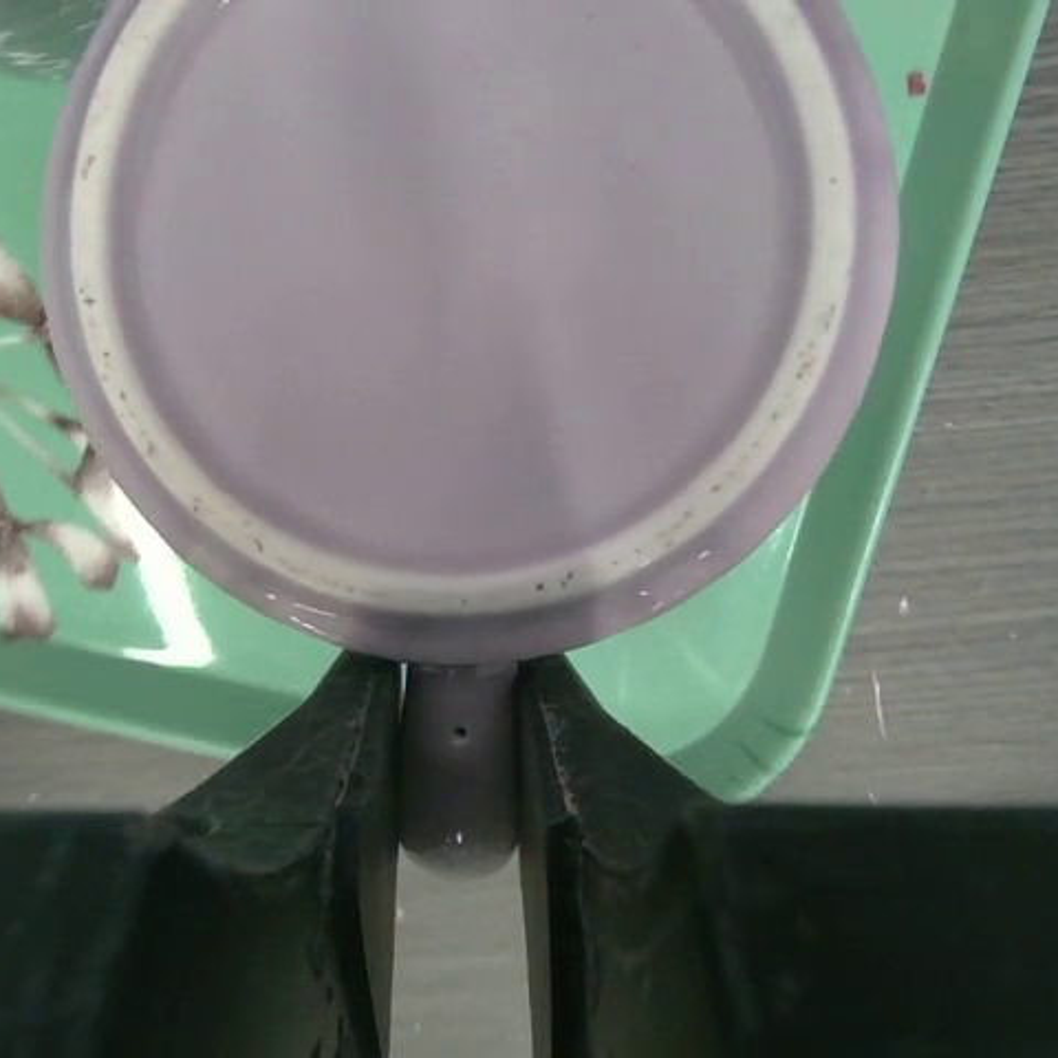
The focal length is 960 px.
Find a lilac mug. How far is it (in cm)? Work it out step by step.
Location: (468, 311)
Edges: (95, 435), (840, 435)
Size in the image = 840 - 95 = 745 px
True size ≈ 8.4 cm
Distance from the camera = focal length * true size / size in the image = 960 * 8.4 / 745 = 10.8 cm
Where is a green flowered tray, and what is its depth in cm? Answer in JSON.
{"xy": [880, 505], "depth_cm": 19.5}
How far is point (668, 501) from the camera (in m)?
0.11
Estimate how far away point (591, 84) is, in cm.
10.7
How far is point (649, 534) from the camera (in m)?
0.11
